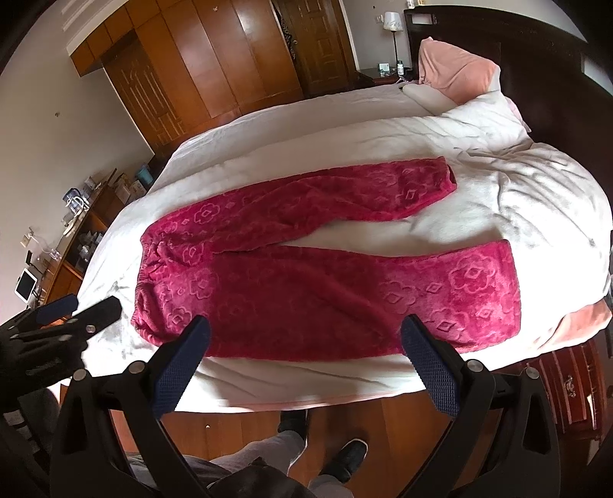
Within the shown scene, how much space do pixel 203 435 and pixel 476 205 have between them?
4.226ft

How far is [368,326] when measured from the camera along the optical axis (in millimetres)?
365

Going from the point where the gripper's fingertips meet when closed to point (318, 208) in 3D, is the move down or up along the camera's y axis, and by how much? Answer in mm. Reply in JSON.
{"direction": "up", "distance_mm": 129}

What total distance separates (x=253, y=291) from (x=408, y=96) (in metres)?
1.41

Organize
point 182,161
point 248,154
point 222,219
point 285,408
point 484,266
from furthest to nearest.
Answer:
1. point 182,161
2. point 248,154
3. point 222,219
4. point 285,408
5. point 484,266

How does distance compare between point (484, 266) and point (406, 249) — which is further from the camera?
point (406, 249)

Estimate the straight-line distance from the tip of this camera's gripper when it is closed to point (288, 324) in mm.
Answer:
288

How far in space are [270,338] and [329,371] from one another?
11.7 cm

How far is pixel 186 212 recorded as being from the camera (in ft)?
2.10

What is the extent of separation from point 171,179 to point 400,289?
1327 mm

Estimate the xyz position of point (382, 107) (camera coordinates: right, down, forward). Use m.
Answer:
(0.436, -0.800, 1.072)

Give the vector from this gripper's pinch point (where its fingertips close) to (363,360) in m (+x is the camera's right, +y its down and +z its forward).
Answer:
(0.096, 0.137, 0.220)

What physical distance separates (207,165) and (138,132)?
3172mm

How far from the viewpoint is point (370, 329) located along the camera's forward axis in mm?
363

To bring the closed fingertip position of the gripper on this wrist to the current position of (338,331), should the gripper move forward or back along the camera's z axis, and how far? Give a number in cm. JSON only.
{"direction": "forward", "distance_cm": 24.6}

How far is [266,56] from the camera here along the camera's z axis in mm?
1892

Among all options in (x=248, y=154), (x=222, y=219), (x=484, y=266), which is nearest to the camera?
(x=484, y=266)

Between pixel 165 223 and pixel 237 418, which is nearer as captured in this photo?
pixel 165 223

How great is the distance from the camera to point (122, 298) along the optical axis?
1.952 feet

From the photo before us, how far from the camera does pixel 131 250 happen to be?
674mm

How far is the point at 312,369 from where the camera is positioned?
0.36m

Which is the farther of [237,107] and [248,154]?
[237,107]

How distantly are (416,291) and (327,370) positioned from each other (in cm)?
20.1

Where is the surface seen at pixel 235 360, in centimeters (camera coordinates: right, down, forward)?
(-12.4, 19.7, 39.3)

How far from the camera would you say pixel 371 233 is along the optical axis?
0.46 metres

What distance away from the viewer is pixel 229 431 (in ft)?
2.56

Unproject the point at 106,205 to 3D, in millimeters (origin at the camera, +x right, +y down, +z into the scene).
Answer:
(-1978, -486, 1731)
